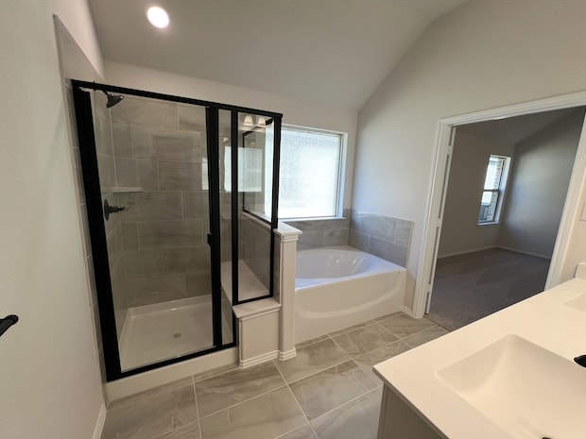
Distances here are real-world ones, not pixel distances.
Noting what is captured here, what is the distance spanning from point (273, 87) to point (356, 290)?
2271mm

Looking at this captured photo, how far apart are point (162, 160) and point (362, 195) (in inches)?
92.6

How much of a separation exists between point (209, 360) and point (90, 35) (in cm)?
242

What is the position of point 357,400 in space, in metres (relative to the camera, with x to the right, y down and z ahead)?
(0.43, 1.21, 1.61)

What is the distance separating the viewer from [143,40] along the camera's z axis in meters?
1.98

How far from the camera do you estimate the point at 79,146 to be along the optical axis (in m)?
1.28

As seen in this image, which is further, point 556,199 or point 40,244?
point 556,199

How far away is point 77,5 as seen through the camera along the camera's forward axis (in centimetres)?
141

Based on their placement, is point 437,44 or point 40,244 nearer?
point 40,244

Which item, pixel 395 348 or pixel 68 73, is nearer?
pixel 68 73

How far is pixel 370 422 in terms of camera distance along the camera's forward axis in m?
1.46

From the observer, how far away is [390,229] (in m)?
2.81

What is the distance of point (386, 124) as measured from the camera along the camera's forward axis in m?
2.81

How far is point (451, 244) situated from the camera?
4.68 metres

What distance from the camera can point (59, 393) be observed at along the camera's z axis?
3.11 ft

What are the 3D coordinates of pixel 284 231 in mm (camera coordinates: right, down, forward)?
(-64, 93, 1808)

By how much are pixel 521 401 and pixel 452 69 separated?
2.42 m

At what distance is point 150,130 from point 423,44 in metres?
2.74

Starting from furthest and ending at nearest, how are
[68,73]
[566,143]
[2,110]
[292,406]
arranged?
[566,143], [292,406], [68,73], [2,110]

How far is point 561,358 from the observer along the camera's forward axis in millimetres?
788

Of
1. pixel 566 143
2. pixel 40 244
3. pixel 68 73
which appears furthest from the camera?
pixel 566 143

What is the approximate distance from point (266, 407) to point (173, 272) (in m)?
1.66

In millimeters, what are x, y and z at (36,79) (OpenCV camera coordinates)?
(-922, -503, 889)
